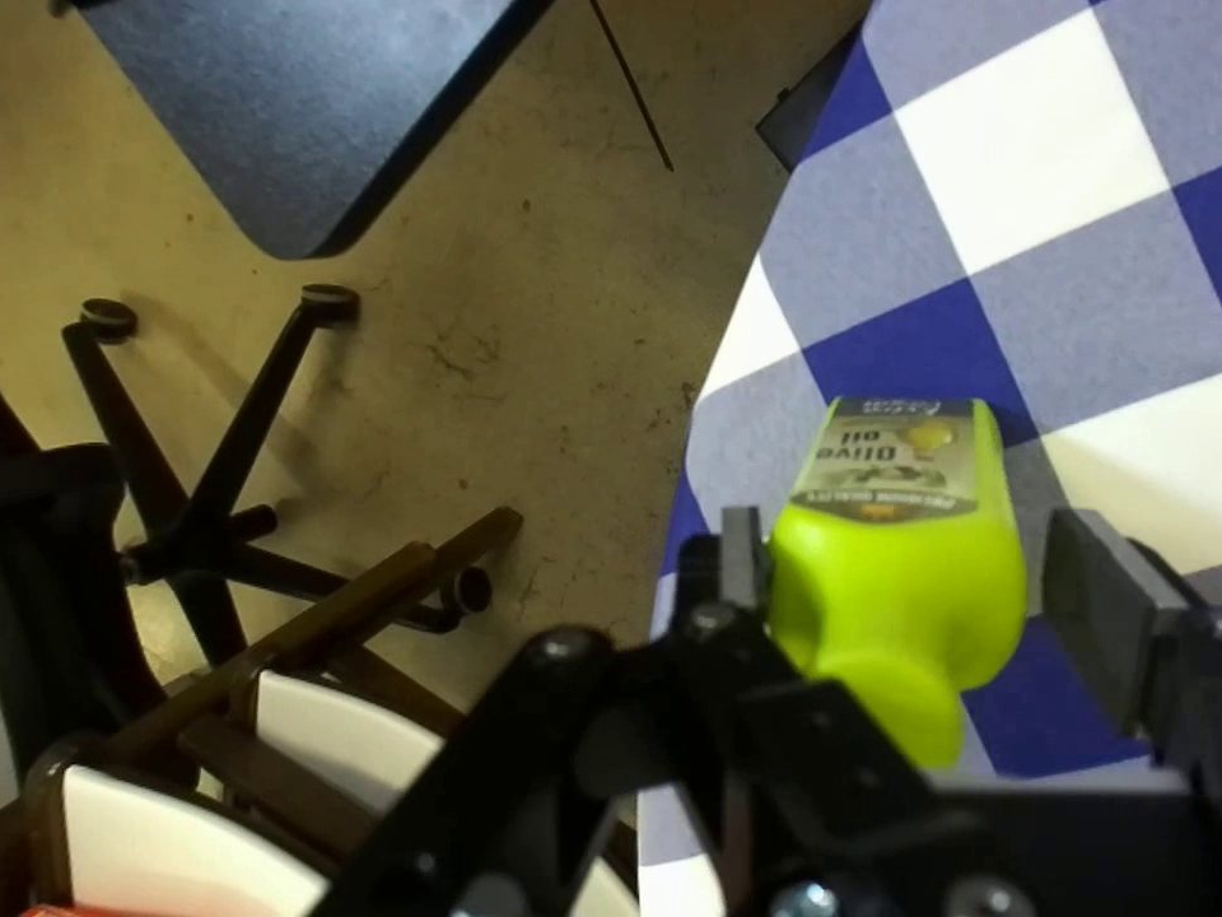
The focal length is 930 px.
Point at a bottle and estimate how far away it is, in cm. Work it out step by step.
Location: (898, 583)
Endpoints: (773, 581), (1025, 585)
Apparent size = sqrt((1025 - 773)**2 + (585 - 581)**2) = 252 px
Real size ~ 3.8 cm
Distance from the camera = focal length * real size / apparent size = 930 * 3.8 / 252 = 14.0 cm
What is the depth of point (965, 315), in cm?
21.0
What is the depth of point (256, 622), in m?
1.307
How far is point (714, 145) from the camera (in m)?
0.938
